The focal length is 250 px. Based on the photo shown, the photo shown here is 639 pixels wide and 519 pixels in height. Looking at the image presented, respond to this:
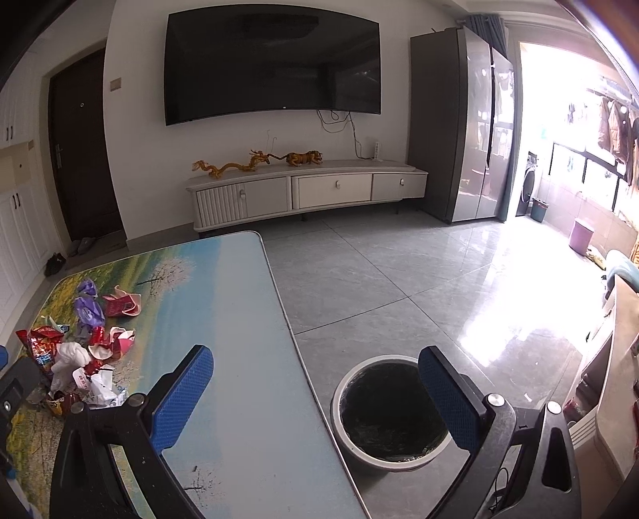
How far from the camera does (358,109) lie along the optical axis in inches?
59.58

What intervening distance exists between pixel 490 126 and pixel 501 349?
1.794 m

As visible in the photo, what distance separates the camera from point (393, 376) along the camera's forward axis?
1.619 ft

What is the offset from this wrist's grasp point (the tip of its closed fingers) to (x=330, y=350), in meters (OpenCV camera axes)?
(0.049, 0.212, 0.694)

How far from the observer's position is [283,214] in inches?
60.72

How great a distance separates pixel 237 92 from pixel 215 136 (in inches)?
12.81

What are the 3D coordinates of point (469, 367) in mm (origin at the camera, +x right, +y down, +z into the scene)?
(557, 325, 724)

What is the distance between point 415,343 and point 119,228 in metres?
2.570

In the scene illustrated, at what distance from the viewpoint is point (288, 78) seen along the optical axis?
1.224 m

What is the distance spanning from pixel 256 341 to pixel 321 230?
1383 mm

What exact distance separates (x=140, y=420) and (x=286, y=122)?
179.3cm

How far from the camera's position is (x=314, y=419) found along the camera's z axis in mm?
201

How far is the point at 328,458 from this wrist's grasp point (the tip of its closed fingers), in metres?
0.124

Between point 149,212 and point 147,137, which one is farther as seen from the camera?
point 149,212

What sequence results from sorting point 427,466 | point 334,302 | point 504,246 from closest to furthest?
point 427,466 < point 334,302 < point 504,246

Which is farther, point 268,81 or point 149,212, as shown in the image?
point 149,212

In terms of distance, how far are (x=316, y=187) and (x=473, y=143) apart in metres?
1.314

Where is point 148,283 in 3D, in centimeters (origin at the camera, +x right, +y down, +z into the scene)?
(-30.2, 0.9, 37.1)

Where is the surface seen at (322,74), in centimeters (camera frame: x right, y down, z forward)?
(4.5, -142.1, 127.1)

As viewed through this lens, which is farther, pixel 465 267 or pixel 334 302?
pixel 465 267

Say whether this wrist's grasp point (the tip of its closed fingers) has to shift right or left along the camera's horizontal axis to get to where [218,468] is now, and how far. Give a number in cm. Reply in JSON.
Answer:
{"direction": "left", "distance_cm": 8.5}

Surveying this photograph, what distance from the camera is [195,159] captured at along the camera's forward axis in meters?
1.339

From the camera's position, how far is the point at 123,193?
1.243 metres

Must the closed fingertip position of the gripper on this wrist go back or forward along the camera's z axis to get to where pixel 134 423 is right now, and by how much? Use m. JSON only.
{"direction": "back", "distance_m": 0.081}

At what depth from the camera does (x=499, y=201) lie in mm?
1919

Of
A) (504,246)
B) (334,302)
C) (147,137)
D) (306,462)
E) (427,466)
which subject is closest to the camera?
(306,462)

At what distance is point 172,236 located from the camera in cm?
153.7
